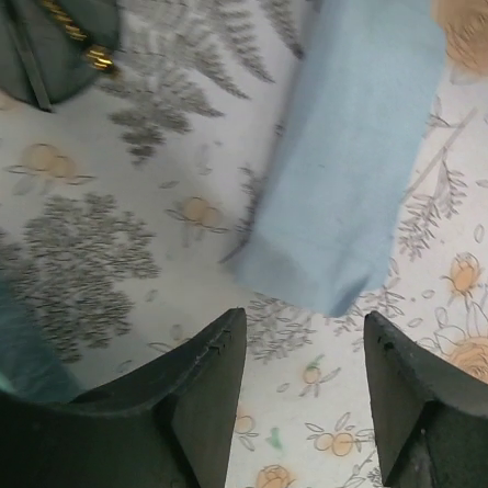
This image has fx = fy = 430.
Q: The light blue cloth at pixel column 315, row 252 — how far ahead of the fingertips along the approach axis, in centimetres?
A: Around 4.9 cm forward.
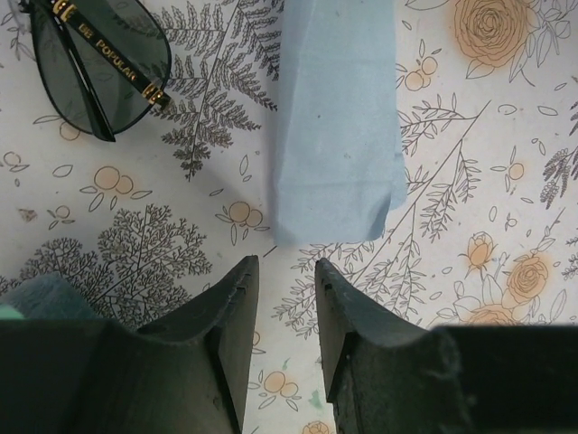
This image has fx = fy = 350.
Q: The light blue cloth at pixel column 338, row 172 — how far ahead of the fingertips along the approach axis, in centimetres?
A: Around 4.8 cm forward.
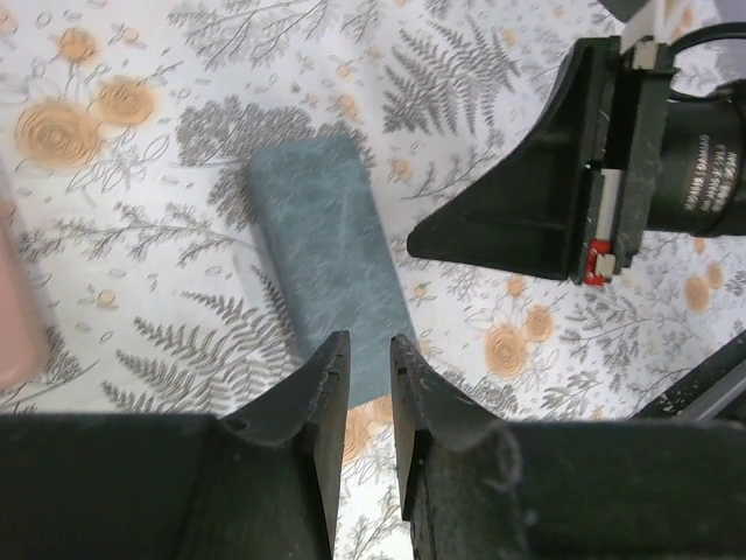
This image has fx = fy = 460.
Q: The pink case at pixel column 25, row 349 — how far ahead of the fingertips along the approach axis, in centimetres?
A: Around 2.8 cm forward.
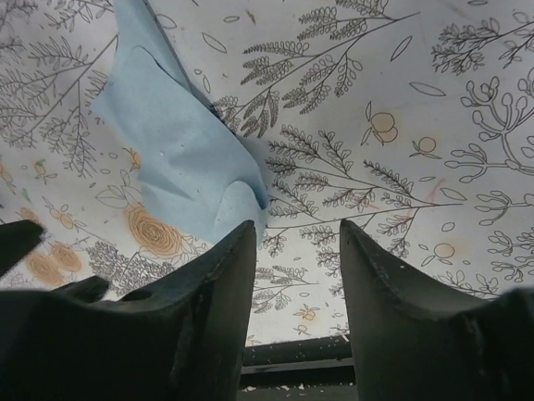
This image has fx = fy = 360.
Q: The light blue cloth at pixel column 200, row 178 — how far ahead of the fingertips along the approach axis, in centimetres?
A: Around 3.9 cm forward.
